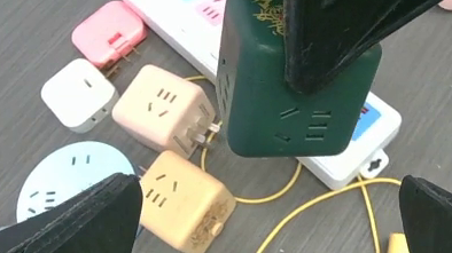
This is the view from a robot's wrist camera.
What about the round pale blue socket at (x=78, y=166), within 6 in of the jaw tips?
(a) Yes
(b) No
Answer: (b)
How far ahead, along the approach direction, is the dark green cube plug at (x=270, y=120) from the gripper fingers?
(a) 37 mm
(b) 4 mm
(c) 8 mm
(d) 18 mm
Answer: (a)
